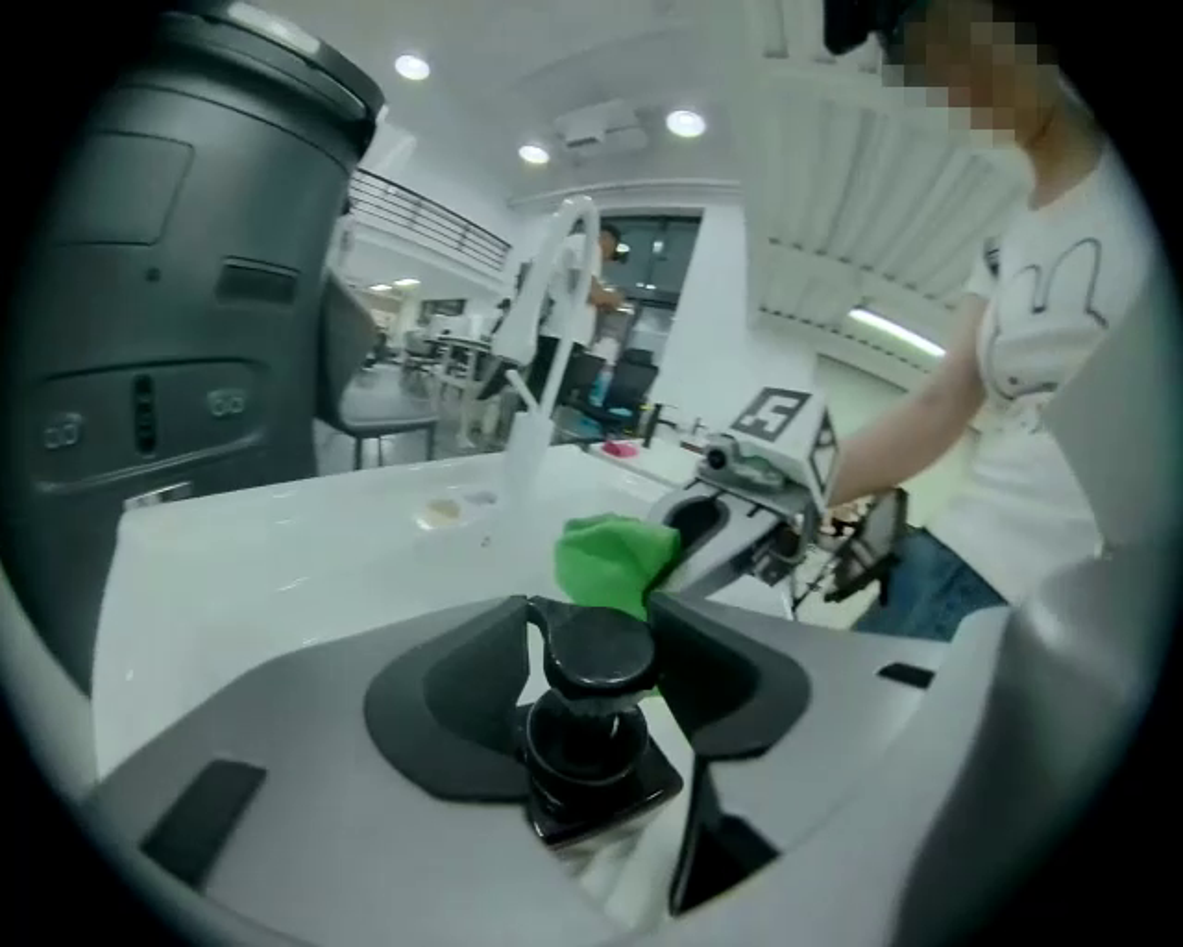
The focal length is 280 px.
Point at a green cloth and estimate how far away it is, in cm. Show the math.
Pixel: (610, 557)
Edge pixels: (557, 549), (659, 574)
Size in the image = sqrt((659 - 557)**2 + (574 - 549)**2) = 105 px
True size ~ 6.8 cm
Distance = focal length * true size / size in the image = 280 * 6.8 / 105 = 18.1 cm
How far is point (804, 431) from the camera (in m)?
0.16
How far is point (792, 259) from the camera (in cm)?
209.5
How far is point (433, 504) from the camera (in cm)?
29.9
